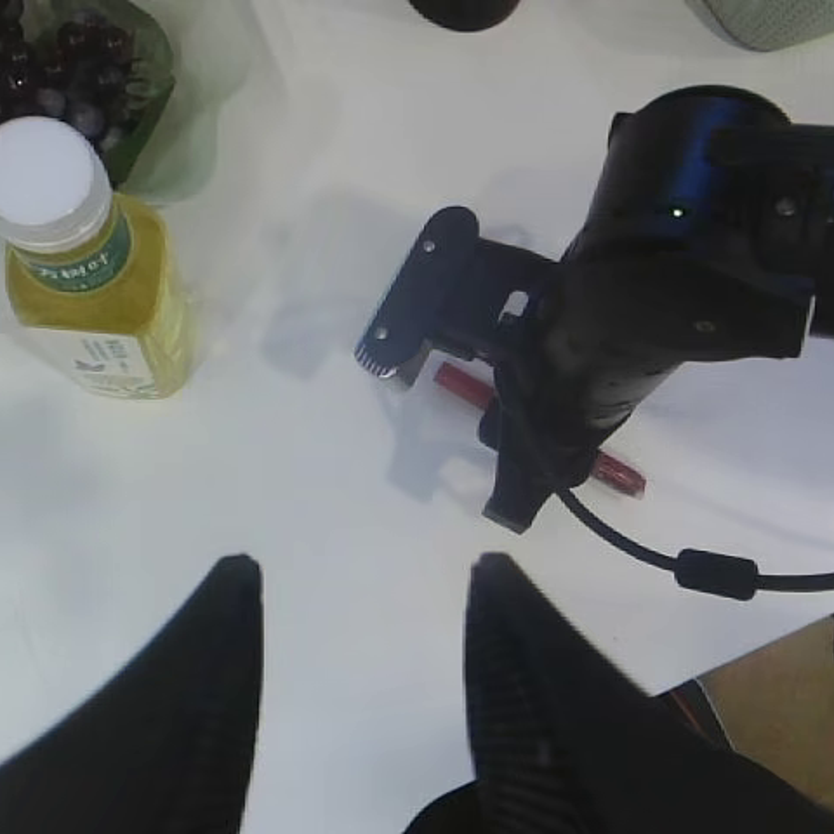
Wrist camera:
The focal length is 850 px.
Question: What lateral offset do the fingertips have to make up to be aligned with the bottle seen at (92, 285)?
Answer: 100mm left

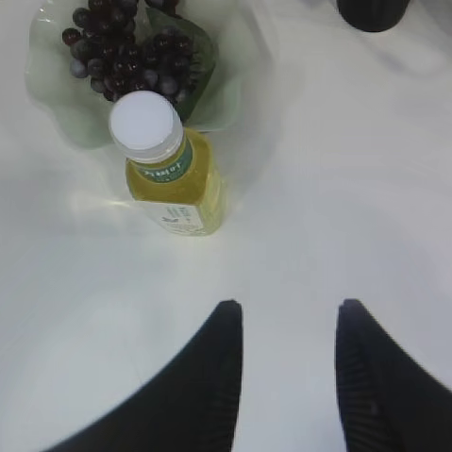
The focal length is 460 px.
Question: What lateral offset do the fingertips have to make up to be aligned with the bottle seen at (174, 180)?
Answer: 78mm left

